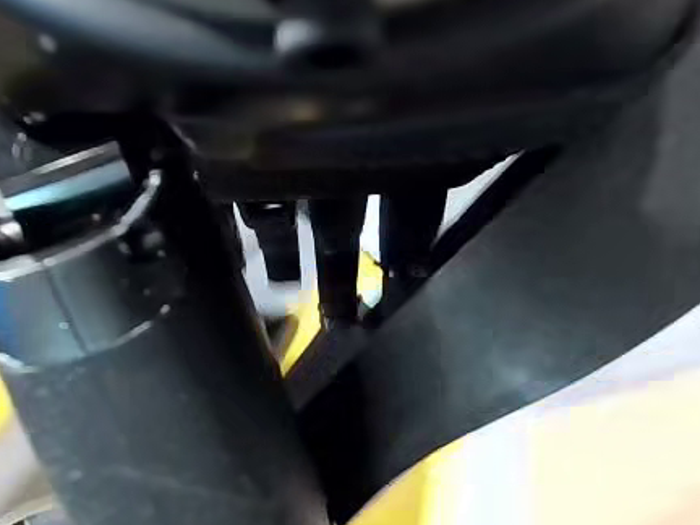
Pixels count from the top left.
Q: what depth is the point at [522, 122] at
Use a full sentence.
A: The z-distance from the camera to the point at [522, 122] is 0.061 meters.
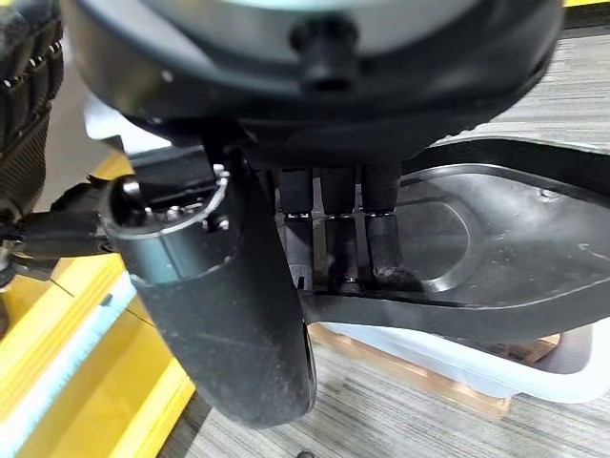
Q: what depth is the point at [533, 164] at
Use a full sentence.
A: The z-distance from the camera to the point at [533, 164] is 0.178 meters.
